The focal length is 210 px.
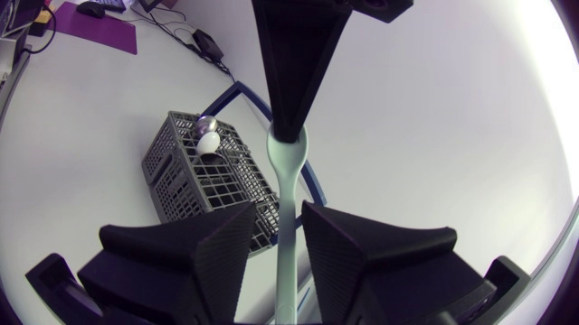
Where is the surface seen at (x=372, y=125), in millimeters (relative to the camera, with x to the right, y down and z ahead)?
(331, -96, 694)

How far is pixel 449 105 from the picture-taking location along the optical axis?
555 millimetres

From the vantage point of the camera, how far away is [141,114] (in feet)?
1.172

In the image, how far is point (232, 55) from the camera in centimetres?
102.4

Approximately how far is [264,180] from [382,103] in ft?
1.878

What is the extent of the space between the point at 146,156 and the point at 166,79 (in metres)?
0.337

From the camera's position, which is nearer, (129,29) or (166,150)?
(166,150)

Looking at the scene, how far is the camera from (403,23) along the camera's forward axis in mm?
629

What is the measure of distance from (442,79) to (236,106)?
0.836 metres

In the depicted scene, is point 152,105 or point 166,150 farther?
point 152,105

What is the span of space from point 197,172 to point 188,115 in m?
0.101

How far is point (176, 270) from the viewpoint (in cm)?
3.5

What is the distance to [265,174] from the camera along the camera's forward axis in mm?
629

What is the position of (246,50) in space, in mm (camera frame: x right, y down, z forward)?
(-182, -538, 978)

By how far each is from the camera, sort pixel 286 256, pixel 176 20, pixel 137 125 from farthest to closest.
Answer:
pixel 176 20 > pixel 137 125 > pixel 286 256

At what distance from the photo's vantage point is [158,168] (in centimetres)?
26.2

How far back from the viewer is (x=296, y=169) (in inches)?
4.78
